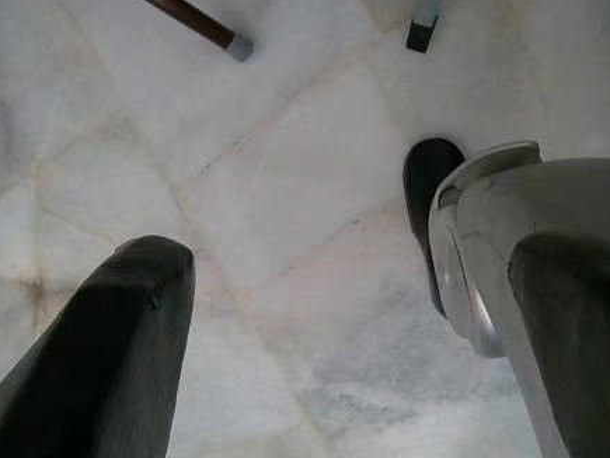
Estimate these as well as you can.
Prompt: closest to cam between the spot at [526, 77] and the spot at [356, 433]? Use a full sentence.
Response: Of the spot at [526, 77] and the spot at [356, 433], the camera is closer to the spot at [526, 77].

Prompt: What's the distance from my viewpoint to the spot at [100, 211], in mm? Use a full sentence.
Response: The spot at [100, 211] is at a depth of 653 mm.

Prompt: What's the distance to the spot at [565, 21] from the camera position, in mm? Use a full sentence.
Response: The depth of the spot at [565, 21] is 541 mm.

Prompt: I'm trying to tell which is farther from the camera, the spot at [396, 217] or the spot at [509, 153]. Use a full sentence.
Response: As for the spot at [396, 217] and the spot at [509, 153], the farther away is the spot at [396, 217].

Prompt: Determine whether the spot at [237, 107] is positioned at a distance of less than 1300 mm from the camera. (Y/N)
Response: Y

